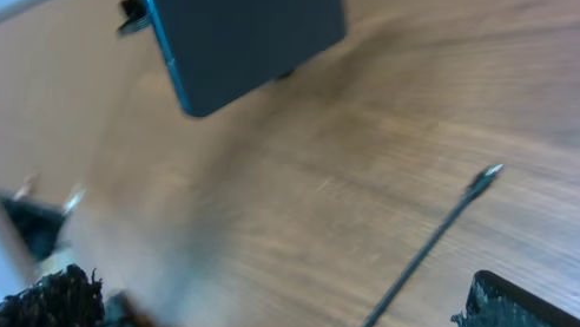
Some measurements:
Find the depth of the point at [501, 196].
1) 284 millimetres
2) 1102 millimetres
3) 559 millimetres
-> 1)
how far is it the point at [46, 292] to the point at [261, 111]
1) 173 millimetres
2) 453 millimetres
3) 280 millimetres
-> 2)
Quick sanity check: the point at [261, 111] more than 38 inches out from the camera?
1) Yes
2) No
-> 2)
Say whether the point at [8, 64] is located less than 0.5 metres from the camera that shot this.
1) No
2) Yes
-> 1)
